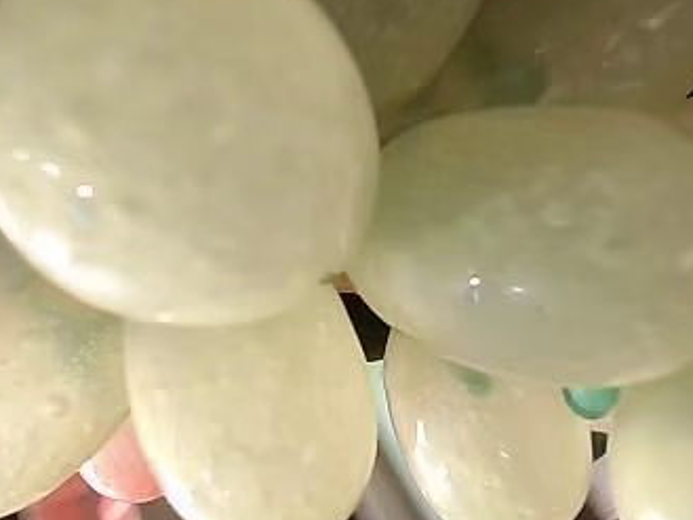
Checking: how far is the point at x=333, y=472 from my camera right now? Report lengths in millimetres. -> 73
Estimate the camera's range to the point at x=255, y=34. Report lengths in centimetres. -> 5.5
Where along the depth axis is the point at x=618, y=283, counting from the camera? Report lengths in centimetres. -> 6.2
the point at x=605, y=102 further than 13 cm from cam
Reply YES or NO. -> NO
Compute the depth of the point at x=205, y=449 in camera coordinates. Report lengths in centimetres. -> 6.9
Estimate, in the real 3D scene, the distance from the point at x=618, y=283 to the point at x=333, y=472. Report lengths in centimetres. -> 3.5
